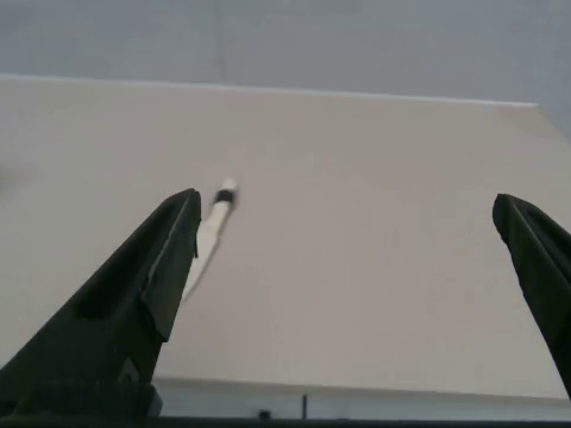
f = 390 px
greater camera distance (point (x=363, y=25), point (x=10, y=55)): point (x=10, y=55)
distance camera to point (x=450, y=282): 39.8 cm
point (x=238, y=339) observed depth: 35.3 cm
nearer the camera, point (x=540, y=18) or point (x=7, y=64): point (x=540, y=18)
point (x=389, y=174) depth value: 54.0 cm
